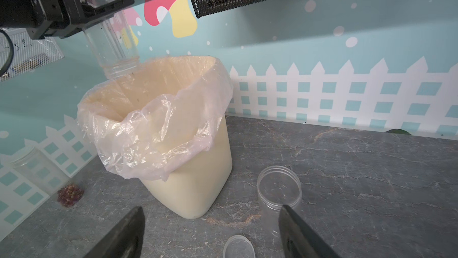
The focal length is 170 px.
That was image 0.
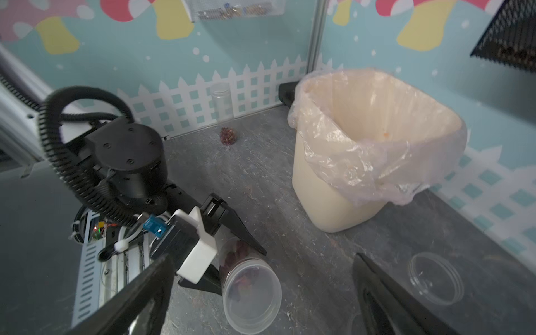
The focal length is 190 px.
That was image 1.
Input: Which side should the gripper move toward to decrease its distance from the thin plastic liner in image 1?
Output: Right.
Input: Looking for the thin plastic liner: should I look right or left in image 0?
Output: Left.
